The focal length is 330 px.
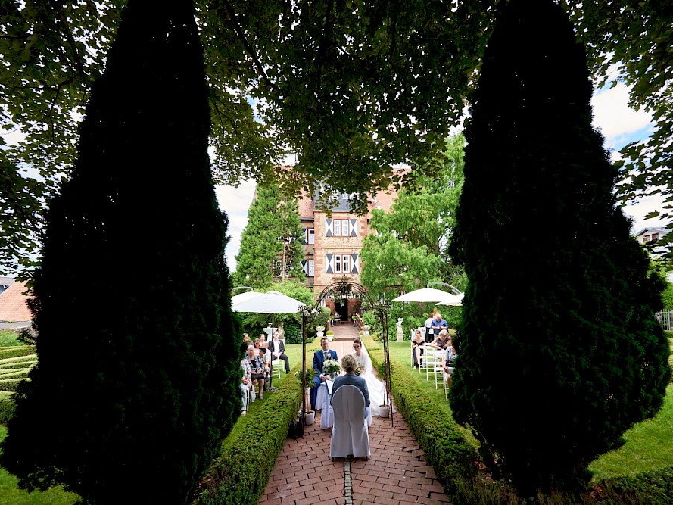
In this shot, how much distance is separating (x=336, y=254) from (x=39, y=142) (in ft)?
84.5

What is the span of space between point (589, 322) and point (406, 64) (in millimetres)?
4069

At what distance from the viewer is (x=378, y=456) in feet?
17.5

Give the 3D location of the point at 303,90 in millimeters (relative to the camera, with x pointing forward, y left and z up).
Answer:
(4942, 474, 2437)

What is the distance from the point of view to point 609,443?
284cm

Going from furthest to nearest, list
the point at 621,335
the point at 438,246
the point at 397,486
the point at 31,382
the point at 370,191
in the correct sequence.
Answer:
the point at 438,246
the point at 370,191
the point at 397,486
the point at 621,335
the point at 31,382

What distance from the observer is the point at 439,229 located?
17.7m

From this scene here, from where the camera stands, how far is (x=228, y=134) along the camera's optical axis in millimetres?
6725

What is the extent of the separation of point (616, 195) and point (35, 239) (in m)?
6.58

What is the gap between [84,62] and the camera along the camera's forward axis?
15.4 ft

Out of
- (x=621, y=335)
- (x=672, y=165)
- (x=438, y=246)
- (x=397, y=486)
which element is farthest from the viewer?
(x=438, y=246)

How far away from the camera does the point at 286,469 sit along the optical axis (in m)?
5.07

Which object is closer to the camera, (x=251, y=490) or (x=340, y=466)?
(x=251, y=490)

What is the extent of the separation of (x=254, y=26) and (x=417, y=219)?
14.4 m

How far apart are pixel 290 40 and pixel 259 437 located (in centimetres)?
570

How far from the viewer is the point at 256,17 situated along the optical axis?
457 cm

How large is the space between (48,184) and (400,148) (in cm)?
493

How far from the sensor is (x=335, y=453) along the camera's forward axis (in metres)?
5.24

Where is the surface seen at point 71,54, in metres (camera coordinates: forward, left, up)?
(4.38, 3.39, 2.54)

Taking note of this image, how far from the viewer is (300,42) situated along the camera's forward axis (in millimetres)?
4633

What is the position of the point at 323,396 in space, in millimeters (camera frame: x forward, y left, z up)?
(7463, 270, -3285)

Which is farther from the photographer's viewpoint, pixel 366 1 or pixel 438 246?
pixel 438 246
